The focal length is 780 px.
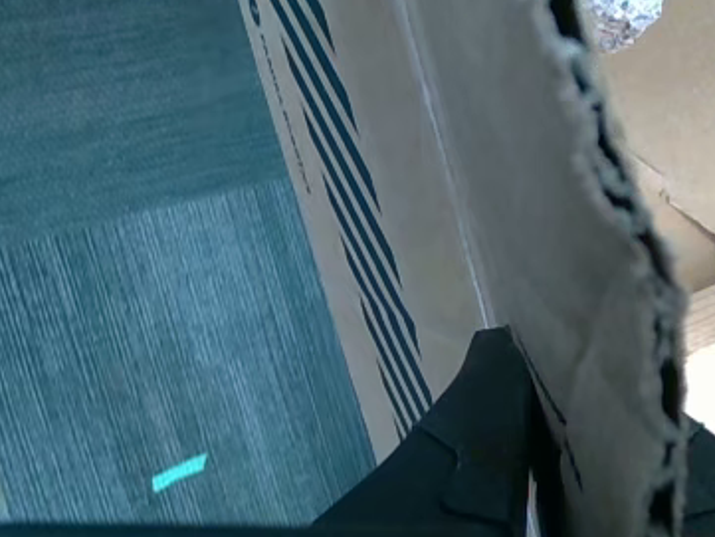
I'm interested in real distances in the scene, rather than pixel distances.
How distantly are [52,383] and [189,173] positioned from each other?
0.272 ft

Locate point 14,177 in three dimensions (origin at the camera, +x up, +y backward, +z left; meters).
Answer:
(0.030, -0.267, 0.111)

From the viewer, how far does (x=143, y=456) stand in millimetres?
280

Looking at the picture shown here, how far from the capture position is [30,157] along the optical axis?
268mm

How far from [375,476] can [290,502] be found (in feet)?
0.785

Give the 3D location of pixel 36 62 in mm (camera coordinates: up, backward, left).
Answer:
(68, -268, 105)

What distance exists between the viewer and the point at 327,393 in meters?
0.296

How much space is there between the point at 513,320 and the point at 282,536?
0.066 metres

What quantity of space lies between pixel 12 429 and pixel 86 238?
2.58 inches

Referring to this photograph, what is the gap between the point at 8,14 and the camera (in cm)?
26.6

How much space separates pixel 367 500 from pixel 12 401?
23.7cm

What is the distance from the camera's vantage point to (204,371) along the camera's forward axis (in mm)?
285

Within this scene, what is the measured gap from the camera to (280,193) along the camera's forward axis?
0.952ft

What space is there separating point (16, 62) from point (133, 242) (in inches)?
2.73

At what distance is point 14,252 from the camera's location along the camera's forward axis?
0.268 meters

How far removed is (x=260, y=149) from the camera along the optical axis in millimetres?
288

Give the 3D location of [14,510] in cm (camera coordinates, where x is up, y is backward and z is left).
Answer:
(-7.8, -26.9, 11.0)

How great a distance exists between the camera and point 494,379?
85mm
